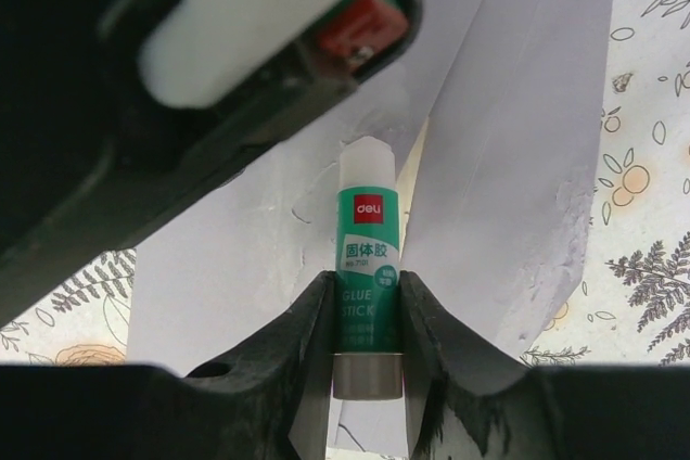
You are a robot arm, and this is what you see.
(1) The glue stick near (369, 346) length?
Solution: Approx. 7.4cm
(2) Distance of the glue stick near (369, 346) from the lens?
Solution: Approx. 11.9cm
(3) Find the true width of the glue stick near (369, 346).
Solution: Approx. 1.7cm
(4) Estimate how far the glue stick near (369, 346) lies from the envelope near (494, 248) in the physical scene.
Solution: Approx. 7.8cm
